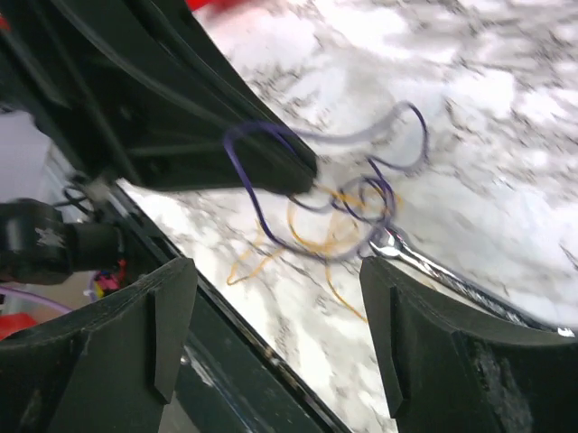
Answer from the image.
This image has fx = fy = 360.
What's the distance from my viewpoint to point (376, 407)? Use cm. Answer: It's about 26.3 centimeters away.
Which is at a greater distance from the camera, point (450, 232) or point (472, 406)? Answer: point (450, 232)
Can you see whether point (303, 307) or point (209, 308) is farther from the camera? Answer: I think point (209, 308).
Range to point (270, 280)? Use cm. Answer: Estimated at 32.4 centimeters.
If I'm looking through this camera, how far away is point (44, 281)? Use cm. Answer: About 38.3 centimeters.
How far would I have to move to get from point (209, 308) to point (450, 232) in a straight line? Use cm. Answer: Straight line: 25.1 centimeters.
